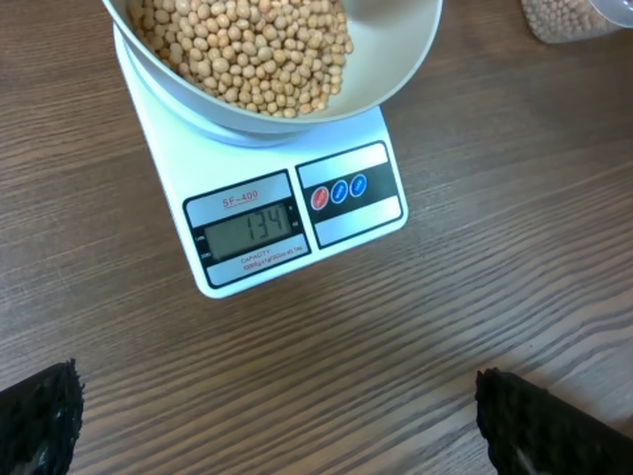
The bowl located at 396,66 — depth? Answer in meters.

Approx. 0.215 meters

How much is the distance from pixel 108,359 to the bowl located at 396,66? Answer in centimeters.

Approx. 22.3 centimeters

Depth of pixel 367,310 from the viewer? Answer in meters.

Approx. 0.299 meters

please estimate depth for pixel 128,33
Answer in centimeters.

Approx. 15.7 centimeters

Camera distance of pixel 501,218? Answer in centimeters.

Approx. 34.8 centimeters

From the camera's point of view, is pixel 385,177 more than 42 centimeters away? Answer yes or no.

No

